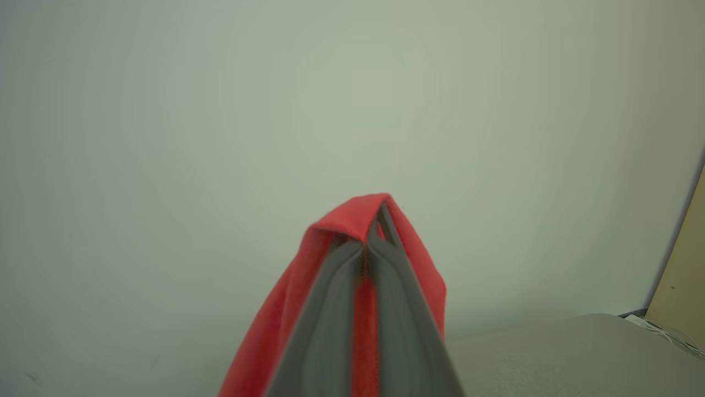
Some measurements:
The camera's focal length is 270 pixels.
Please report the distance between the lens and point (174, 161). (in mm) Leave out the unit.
502
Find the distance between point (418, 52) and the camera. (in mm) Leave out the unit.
505
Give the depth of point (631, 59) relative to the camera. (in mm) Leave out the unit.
598
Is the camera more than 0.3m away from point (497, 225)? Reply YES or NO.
YES.
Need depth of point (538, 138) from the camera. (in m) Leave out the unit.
0.621
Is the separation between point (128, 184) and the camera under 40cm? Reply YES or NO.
NO.
